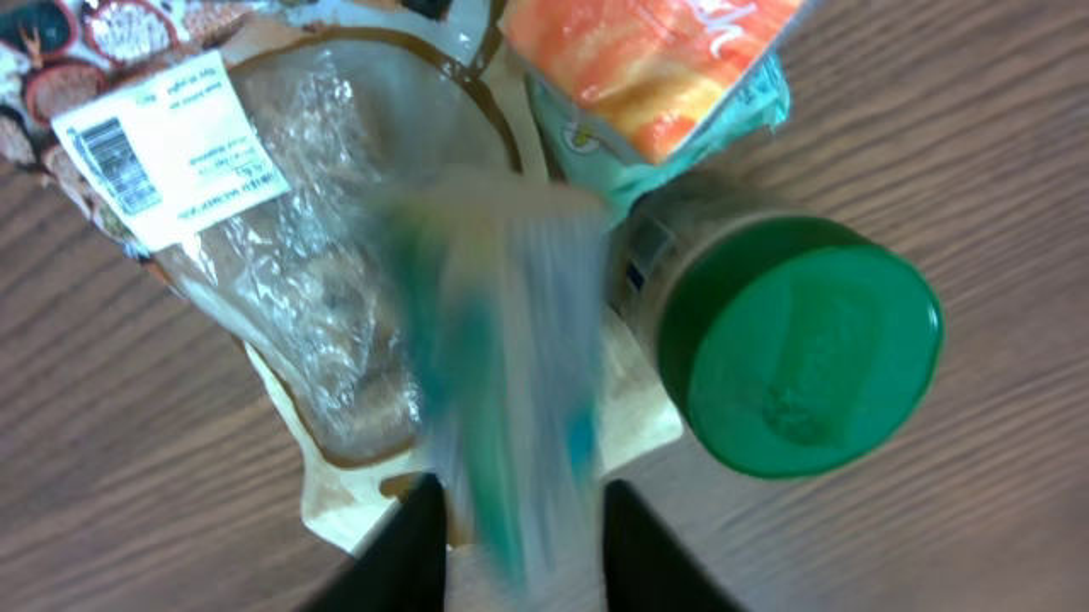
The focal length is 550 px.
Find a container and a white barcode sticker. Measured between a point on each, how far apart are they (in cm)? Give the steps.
Container: at (780, 315), depth ~ 12.6 cm
White barcode sticker: at (160, 143), depth ~ 13.9 cm
Offset across the image ~ 15.7 cm
Depth offset = 13.9 - 12.6 = 1.3 cm
Distance = sqrt(offset across the image**2 + depth offset**2) = sqrt(15.7**2 + 1.3**2) = 15.8 cm
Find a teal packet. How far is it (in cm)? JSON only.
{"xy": [758, 107], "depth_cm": 14.9}
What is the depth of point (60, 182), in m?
0.143
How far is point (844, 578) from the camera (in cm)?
29.4
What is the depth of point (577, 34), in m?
0.125
